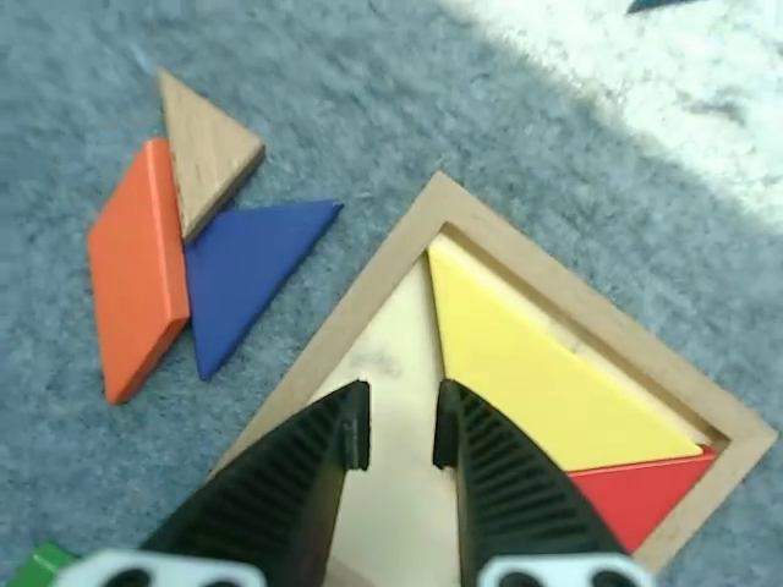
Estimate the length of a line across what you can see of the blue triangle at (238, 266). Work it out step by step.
Physical size ≈ 2.6 cm
Opposite edges: (198, 236), (275, 294)
Size in the image = sqrt((275 - 198)^2 + (294 - 236)^2) = 96 px
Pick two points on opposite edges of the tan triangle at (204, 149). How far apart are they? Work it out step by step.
Physical size ≈ 2.4 cm
Opposite edges: (172, 155), (261, 141)
Size in the image = sqrt((261 - 172)^2 + (155 - 141)^2) = 90 px
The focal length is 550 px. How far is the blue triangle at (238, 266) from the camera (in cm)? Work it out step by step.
Depth = focal length * physical size / size in the image = 550 * 2.6 / 96 = 14.9 cm
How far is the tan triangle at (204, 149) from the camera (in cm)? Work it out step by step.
Depth = focal length * physical size / size in the image = 550 * 2.4 / 90 = 14.7 cm
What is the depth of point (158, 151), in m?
0.147
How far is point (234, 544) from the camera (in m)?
0.080
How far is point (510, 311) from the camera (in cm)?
15.2
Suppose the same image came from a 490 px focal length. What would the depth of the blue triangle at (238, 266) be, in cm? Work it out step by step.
Depth = focal length * physical size / size in the image = 490 * 2.6 / 96 = 13.3 cm
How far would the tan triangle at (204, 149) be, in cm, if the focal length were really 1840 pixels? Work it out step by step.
Depth = focal length * physical size / size in the image = 1840 * 2.4 / 90 = 49.1 cm
